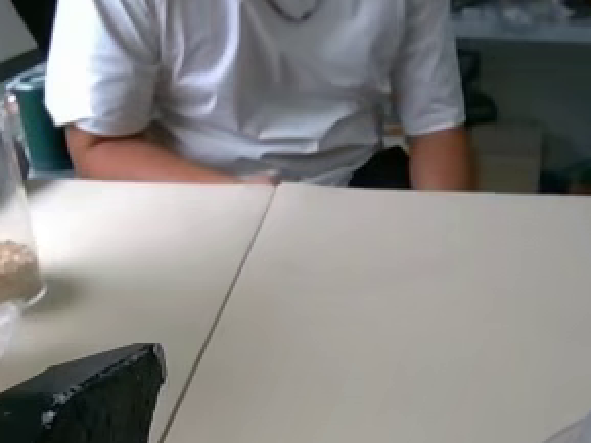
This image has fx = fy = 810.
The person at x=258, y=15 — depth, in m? It's about 0.962 m away.
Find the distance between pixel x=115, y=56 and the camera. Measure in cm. Approximately 97.7 cm.
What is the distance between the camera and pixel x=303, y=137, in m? Maybe 1.019 m.
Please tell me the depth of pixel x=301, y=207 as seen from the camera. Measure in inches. 26.9 in or so.
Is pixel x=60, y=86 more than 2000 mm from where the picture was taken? no
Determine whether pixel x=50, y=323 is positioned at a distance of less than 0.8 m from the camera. yes
